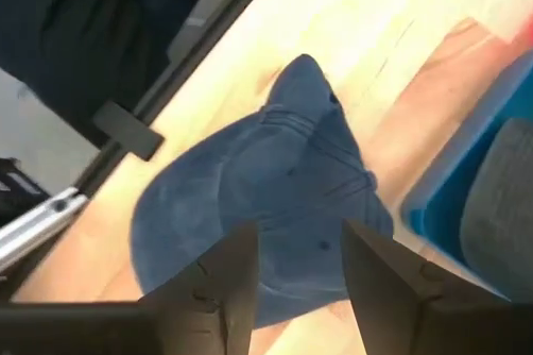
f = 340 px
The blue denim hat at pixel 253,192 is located 15 cm from the end effector's fingertips.
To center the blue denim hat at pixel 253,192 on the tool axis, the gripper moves 2 cm left and 5 cm down.
